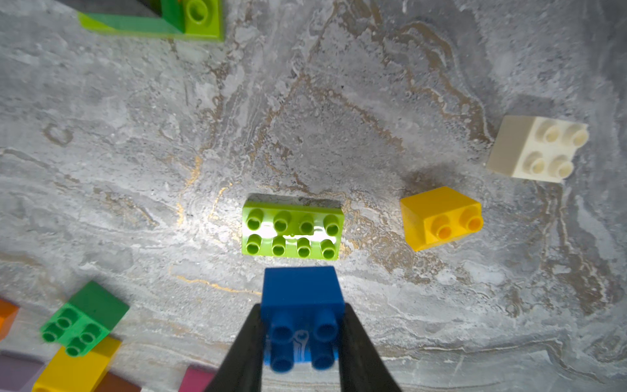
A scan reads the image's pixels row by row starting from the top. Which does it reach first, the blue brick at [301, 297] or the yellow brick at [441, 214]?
the yellow brick
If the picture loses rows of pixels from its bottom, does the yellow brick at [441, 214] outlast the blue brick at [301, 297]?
yes
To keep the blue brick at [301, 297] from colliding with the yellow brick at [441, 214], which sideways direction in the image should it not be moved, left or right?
right
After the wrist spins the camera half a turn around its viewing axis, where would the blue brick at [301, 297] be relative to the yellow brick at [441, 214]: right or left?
right
